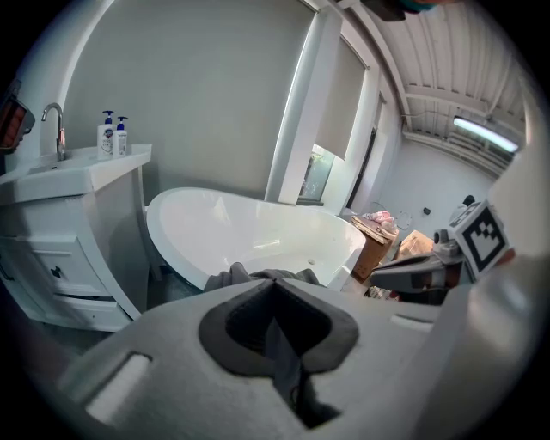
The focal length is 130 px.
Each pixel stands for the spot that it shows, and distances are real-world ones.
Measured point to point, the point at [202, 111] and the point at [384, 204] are 3.76 m apart.
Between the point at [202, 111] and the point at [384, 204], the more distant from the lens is the point at [384, 204].
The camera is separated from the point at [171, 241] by 0.20 m.
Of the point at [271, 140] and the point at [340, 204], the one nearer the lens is the point at [271, 140].
